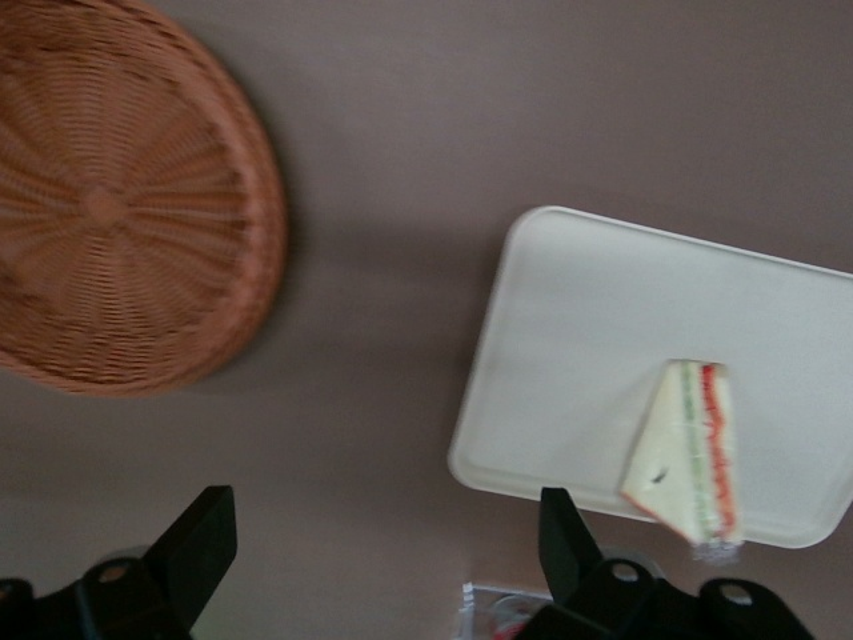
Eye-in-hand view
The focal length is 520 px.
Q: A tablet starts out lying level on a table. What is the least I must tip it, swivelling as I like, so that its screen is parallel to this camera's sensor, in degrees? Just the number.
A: 19
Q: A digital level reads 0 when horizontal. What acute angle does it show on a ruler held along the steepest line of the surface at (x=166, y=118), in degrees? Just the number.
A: 2
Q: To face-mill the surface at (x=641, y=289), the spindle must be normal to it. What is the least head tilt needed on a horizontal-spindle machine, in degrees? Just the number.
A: 90
